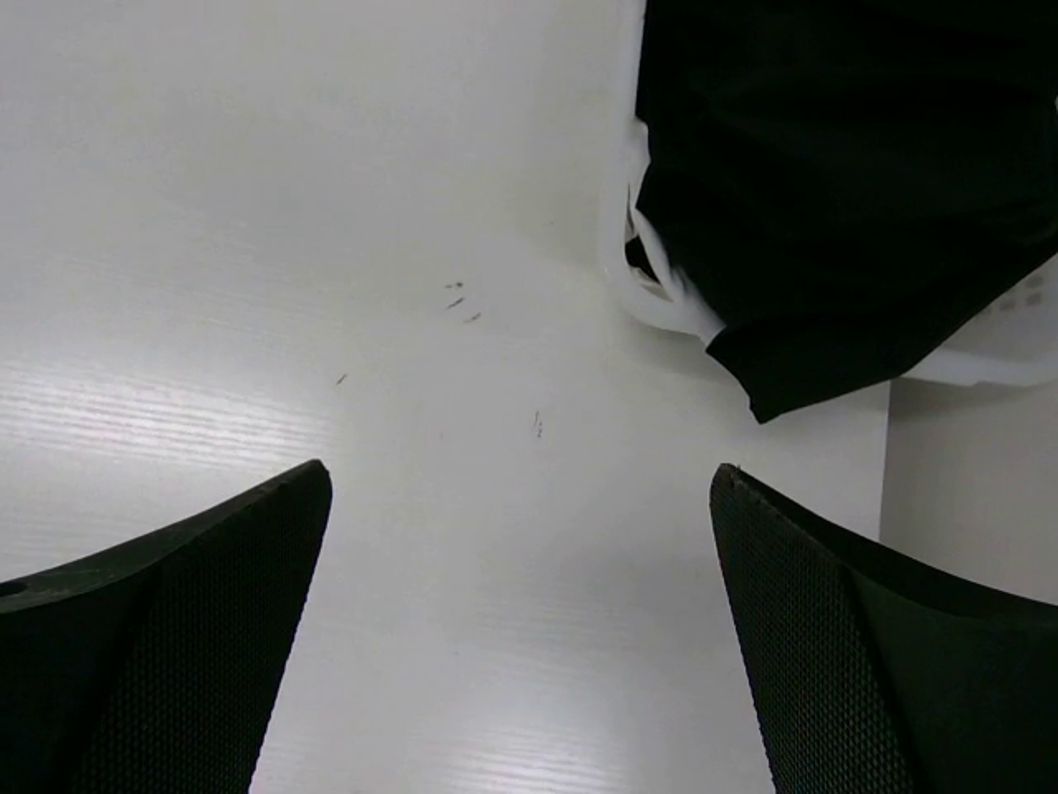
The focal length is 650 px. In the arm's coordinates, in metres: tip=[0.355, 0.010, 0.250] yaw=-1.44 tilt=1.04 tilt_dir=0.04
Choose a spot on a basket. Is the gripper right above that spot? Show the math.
Basket: pixel (662, 298)
Where the gripper would land: (475, 488)
Offset right in the image ~ 0.080 m
Offset up in the image ~ 0.087 m
Image right, in the arm's axes = (cos(yaw), sin(yaw)) = (cos(-1.44), sin(-1.44)) = (0.130, -0.991)
Image up, in the arm's axes = (-sin(yaw), cos(yaw)) = (0.991, 0.130)
Move = offset right * image right + offset up * image up = 0.080 * (0.130, -0.991) + 0.087 * (0.991, 0.130) = (0.097, -0.068) m
Goal = tip + move = (0.355, 0.010) + (0.097, -0.068) = (0.452, -0.058) m
Distance to move = sqrt(0.097**2 + (-0.068)**2) = 0.118 m
Lined up (within 0.02 m)? 0.118 >= 0.02, so no
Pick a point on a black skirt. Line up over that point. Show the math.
Black skirt: pixel (843, 166)
Where the gripper would land: (475, 488)
Offset right in the image ~ 0.153 m
Offset up in the image ~ 0.140 m
Image right, in the arm's axes = (cos(yaw), sin(yaw)) = (cos(-1.44), sin(-1.44)) = (0.130, -0.991)
Image up, in the arm's axes = (-sin(yaw), cos(yaw)) = (0.991, 0.130)
Move = offset right * image right + offset up * image up = 0.153 * (0.130, -0.991) + 0.140 * (0.991, 0.130) = (0.159, -0.133) m
Goal = tip + move = (0.355, 0.010) + (0.159, -0.133) = (0.514, -0.123) m
Distance to move = sqrt(0.159**2 + (-0.133)**2) = 0.207 m
Lined up already (within 0.02 m)? 0.207 >= 0.02, so no
